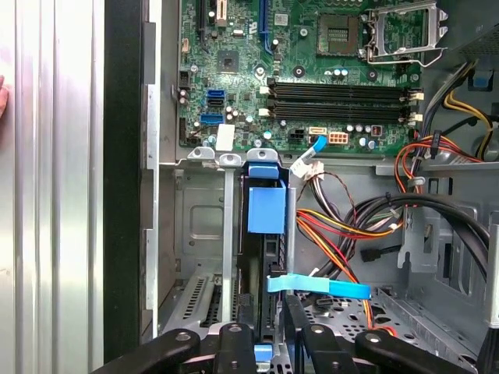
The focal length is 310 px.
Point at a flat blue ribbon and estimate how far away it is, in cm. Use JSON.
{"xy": [320, 286], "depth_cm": 17.2}
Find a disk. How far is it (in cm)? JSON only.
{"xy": [265, 209], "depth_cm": 17.8}
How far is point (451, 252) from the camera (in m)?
0.33
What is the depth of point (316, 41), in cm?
31.8
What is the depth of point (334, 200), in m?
0.34
